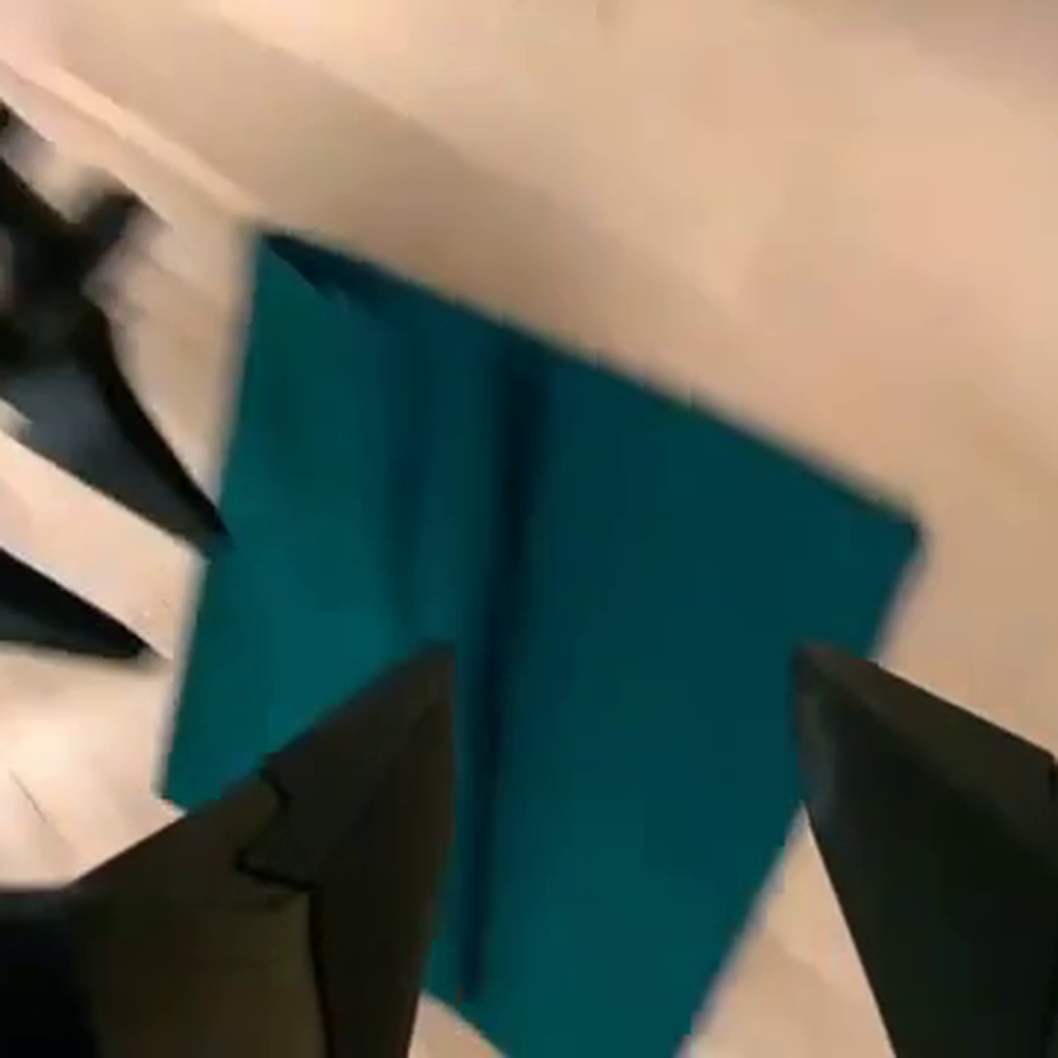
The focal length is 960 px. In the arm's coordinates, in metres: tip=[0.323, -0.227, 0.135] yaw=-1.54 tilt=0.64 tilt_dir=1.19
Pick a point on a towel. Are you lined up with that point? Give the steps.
Towel: pixel (524, 648)
Going straight down, the gripper lands at: (934, 547)
Gap right in the image ≈ -0.118 m
Gap up in the image ≈ -0.040 m
Image right, in the arm's axes = (cos(yaw), sin(yaw)) = (cos(-1.54), sin(-1.54)) = (0.031, -1.000)
Image up, in the arm's axes = (-sin(yaw), cos(yaw)) = (1.000, 0.031)
Move = gap right × image right + gap up × image up = -0.118 × (0.031, -1.000) + (-0.040) × (1.000, 0.031) = (-0.044, 0.117) m
Target = tip + move = (0.323, -0.227) + (-0.044, 0.117) = (0.279, -0.110) m
Distance to move = √((-0.044)² + 0.117²) = 0.125 m
Lined up (within 0.02 m)? 0.125 ≥ 0.02, so no
